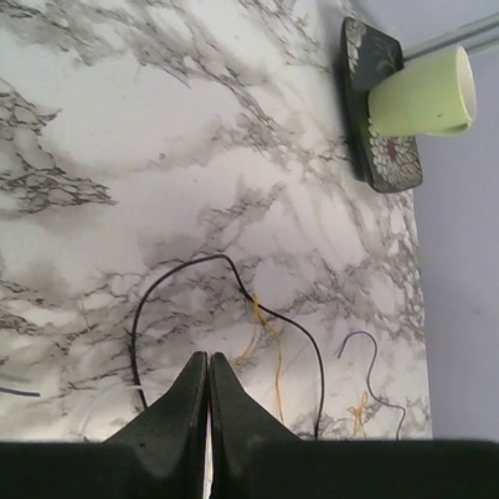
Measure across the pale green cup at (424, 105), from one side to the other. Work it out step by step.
Physical size ≈ 8.4 cm
Edge pixels: (411, 63), (434, 134)
Size in the image = √((434 - 411)² + (134 - 63)²) = 75 px
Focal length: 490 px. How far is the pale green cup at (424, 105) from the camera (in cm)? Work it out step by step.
Distance from the camera = focal length · physical size / size in the image = 490 · 8.4 / 75 = 54.9 cm
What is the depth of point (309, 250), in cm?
46.5
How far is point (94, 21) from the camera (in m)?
0.287
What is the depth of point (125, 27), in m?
0.306
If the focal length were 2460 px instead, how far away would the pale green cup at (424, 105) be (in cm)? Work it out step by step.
Distance from the camera = focal length · physical size / size in the image = 2460 · 8.4 / 75 = 275.5 cm
